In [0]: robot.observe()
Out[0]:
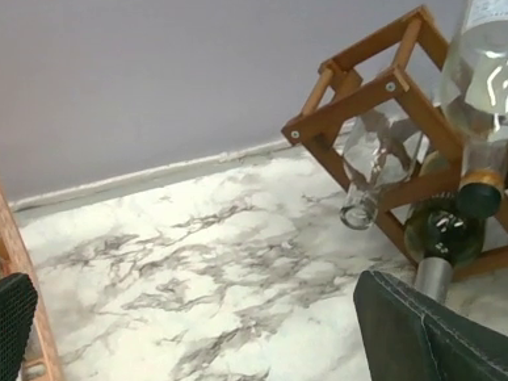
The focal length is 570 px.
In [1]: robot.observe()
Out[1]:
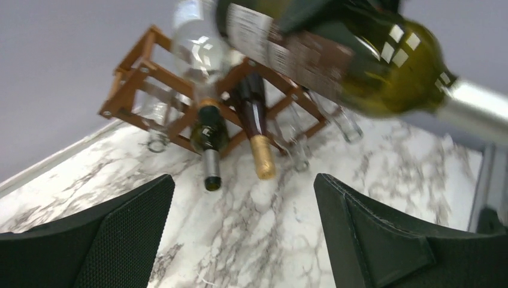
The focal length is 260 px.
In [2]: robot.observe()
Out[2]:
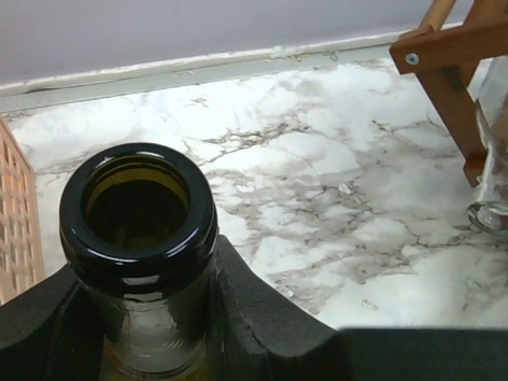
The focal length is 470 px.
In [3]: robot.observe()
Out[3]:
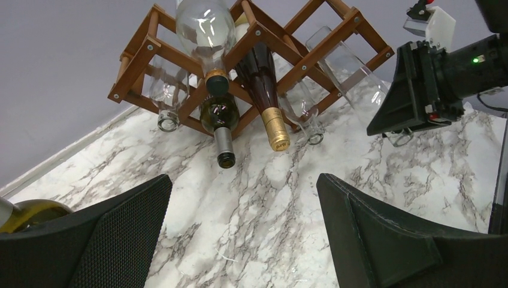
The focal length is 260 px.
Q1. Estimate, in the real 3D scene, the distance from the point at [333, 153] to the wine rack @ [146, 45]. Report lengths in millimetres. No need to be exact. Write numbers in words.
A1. Three hundred seventy-two millimetres

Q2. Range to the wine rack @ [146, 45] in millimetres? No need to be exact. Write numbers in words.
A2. Three hundred fifty-eight millimetres

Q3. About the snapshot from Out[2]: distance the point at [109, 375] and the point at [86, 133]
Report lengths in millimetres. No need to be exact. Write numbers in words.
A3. Three hundred thirty-eight millimetres

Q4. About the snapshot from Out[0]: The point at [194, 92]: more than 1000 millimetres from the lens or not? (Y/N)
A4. N

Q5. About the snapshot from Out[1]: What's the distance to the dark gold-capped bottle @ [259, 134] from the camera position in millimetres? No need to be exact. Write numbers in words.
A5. Three hundred ninety-seven millimetres

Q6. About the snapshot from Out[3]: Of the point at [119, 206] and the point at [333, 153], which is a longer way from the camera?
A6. The point at [333, 153]

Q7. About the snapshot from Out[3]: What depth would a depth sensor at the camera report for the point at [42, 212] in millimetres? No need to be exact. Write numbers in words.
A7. Two hundred twenty-one millimetres

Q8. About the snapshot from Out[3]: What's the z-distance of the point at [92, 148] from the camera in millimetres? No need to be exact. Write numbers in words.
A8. Five hundred forty-five millimetres

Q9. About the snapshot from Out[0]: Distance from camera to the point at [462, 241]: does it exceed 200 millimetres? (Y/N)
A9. Y

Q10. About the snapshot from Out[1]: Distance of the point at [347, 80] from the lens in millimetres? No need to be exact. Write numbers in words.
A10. One hundred eighty-seven millimetres

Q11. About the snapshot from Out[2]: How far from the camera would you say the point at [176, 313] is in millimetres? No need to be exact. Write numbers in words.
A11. One hundred four millimetres

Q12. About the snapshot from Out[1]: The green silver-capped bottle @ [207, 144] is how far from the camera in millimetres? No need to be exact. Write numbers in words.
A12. Four hundred fifty-five millimetres

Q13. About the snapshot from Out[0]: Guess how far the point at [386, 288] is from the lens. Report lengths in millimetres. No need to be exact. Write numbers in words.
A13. One hundred thirty millimetres

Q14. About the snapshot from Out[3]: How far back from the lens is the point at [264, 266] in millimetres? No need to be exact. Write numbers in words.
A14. Three hundred seventy-six millimetres

